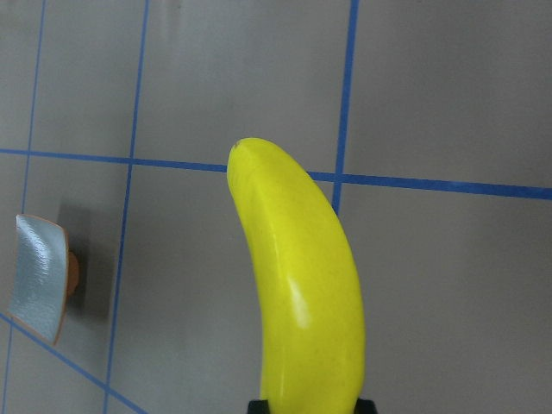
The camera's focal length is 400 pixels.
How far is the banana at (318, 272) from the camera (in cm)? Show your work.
Real size ≈ 4.1 cm
Edge pixels: (256, 282), (355, 267)
Size in the image = √((355 − 256)² + (282 − 267)²) = 100 px
Distance from the camera = focal length × real size ÷ size in the image = 400 × 4.1 ÷ 100 = 16.4 cm
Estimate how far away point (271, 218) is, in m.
0.162
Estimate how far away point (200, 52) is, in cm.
64.1
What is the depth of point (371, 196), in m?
0.439
